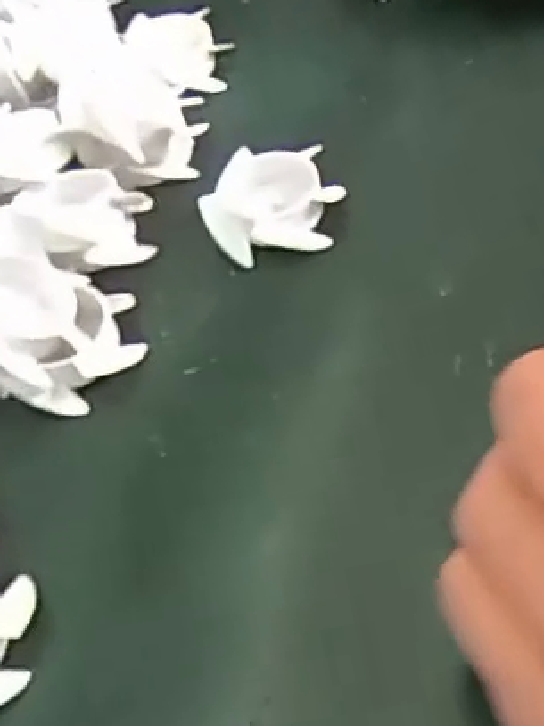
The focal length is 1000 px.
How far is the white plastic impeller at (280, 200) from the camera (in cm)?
29.3
